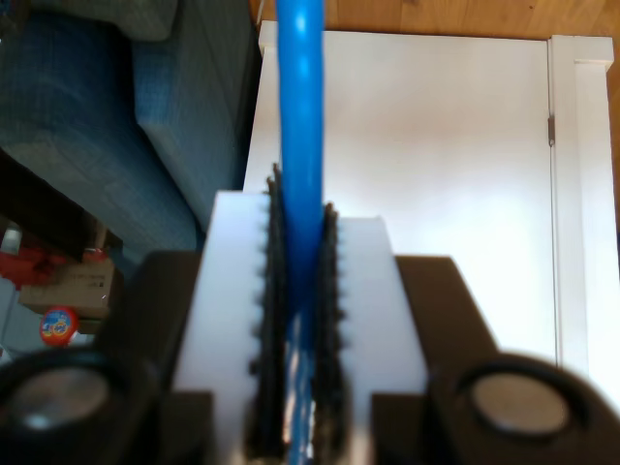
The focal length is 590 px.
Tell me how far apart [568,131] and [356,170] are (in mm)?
657

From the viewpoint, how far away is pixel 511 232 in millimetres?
1733

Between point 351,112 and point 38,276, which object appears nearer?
point 351,112

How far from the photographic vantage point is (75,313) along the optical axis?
351.5cm

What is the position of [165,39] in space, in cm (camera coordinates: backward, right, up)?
(-114.6, -29.3, 36.9)

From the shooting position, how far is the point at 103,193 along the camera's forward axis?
3.760ft

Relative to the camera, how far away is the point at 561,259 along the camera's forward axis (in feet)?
5.542

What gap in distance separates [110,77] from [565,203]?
130.5 centimetres

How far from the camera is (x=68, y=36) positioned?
1001mm

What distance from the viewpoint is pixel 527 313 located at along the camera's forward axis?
165.4 cm

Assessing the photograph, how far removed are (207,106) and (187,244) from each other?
41.0 cm

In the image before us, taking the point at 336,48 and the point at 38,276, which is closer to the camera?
the point at 336,48

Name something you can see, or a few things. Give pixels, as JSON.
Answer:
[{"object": "blue cable", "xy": [301, 97]}]

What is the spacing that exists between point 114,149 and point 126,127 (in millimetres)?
69

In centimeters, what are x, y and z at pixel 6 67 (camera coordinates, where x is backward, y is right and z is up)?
(-94.8, -49.6, 26.0)

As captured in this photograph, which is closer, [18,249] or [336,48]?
[336,48]

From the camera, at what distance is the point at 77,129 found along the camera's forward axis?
967 millimetres

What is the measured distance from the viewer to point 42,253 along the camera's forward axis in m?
3.211
